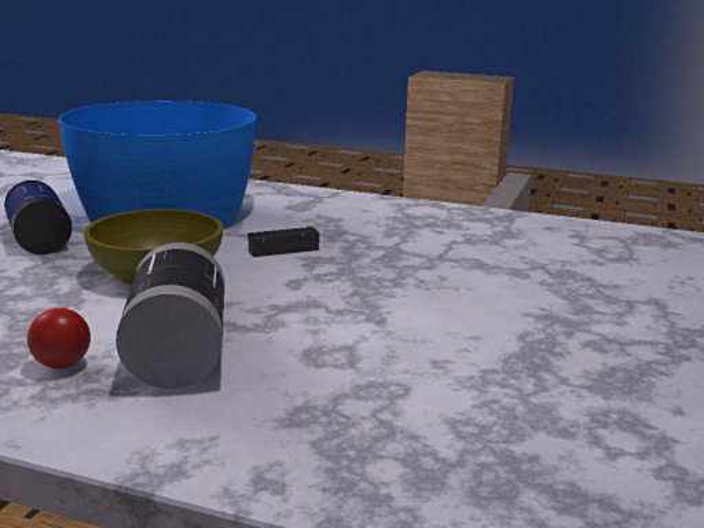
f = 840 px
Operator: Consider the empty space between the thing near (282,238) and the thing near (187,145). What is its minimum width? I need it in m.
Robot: 0.06 m.
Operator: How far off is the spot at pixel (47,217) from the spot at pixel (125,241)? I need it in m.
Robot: 0.08 m.
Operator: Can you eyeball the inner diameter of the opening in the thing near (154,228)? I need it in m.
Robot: 0.11 m.
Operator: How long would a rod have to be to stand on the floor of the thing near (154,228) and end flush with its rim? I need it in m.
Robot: 0.04 m.
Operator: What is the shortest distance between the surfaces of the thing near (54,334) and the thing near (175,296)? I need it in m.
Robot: 0.02 m.
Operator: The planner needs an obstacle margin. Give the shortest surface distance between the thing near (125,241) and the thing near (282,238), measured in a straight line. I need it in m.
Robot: 0.04 m.
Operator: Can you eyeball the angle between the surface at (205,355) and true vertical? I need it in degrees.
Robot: 0°.
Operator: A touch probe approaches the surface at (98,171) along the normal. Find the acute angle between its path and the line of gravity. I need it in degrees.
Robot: 81°.
